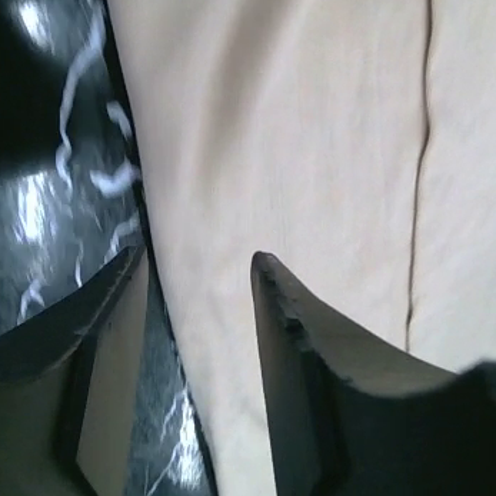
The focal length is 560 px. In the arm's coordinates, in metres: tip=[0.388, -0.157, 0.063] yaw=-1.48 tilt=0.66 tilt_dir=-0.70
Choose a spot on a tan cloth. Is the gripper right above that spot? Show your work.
Tan cloth: at (352, 23)
Spot straight below the gripper: (129, 194)
Gap right in the image ≈ 0.085 m
Gap up in the image ≈ 0.052 m
Image right, in the arm's axes = (cos(yaw), sin(yaw)) = (cos(-1.48), sin(-1.48)) = (0.091, -0.996)
Image up, in the arm's axes = (-sin(yaw), cos(yaw)) = (0.996, 0.091)
Move = gap right · image right + gap up · image up = 0.085 · (0.091, -0.996) + 0.052 · (0.996, 0.091) = (0.060, -0.080) m
Goal = tip + move = (0.388, -0.157) + (0.060, -0.080) = (0.448, -0.237) m
Length of the move = √(0.060² + (-0.080)²) = 0.100 m
Lined up (within 0.02 m)? 0.100 ≥ 0.02, so no
